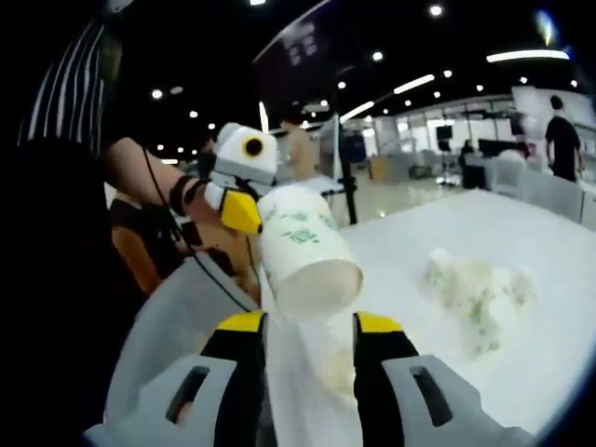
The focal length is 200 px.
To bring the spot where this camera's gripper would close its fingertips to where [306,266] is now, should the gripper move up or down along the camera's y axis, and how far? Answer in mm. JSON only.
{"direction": "up", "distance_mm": 37}

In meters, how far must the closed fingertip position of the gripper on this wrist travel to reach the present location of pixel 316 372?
0.175

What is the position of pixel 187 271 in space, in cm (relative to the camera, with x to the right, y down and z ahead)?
(-19.9, 7.3, 27.7)

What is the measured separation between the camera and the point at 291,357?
0.255m

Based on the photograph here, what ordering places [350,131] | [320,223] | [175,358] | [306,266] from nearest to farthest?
[306,266], [320,223], [175,358], [350,131]

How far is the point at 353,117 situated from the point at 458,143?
2941mm

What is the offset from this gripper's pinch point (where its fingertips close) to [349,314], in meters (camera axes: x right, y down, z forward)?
(0.063, 0.100, 0.196)

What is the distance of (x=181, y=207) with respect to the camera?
0.867 feet

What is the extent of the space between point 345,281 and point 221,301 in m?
0.283

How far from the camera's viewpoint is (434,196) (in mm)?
3378

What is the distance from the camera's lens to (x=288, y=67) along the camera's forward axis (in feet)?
1.933

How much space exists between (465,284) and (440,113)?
5554 mm

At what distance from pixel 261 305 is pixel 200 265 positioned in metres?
0.160

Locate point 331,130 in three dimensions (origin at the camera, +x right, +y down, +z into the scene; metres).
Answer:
(0.084, -0.343, 0.638)

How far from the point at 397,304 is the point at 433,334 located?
0.096 meters

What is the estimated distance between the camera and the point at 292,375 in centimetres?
22.1

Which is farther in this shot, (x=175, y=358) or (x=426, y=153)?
(x=426, y=153)

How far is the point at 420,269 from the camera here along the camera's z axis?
1.271 feet

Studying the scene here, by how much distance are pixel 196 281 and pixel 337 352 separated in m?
0.250

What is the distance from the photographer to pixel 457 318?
0.230 m

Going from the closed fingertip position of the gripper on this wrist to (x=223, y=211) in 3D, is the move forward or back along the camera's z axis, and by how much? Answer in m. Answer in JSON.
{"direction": "forward", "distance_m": 0.024}

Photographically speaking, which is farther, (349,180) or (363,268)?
(349,180)

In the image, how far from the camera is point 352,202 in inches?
33.18

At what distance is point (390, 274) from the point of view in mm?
403

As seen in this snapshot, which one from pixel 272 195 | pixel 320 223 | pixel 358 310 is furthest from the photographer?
pixel 358 310

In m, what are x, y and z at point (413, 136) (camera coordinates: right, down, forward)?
(2.741, -2.362, 4.202)

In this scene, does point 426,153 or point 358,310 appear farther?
point 426,153
